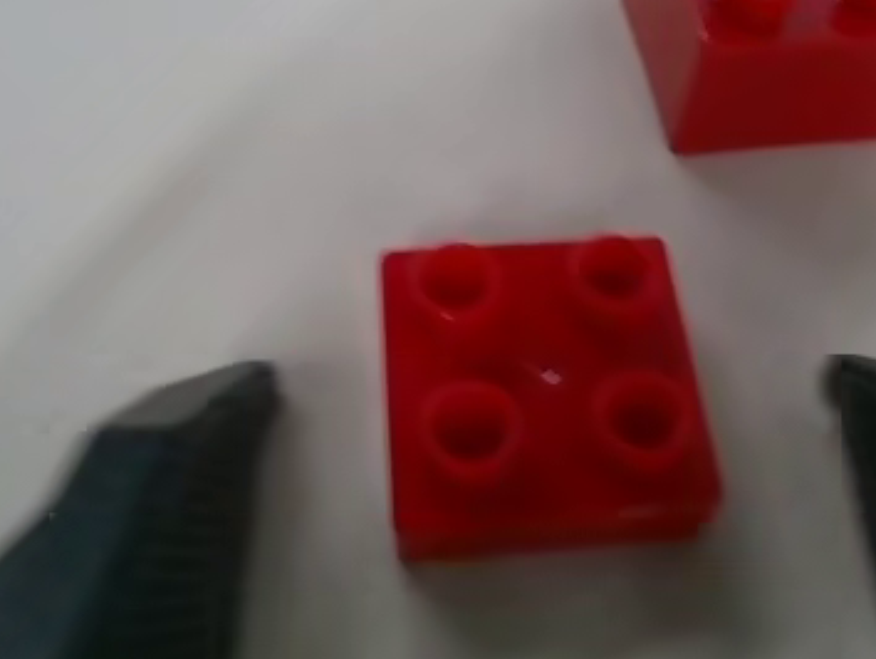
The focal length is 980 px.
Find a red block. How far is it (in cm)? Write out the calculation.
Location: (543, 395)
Opposite edges: (386, 405), (697, 386)
Apparent size = √((697 - 386)² + (405 - 386)²) = 312 px
Physical size ≈ 2.9 cm
Distance from the camera = focal length · physical size / apparent size = 980 · 2.9 / 312 = 9.1 cm
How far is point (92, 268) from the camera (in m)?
0.108
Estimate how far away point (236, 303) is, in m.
0.106
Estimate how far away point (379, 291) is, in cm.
10.8
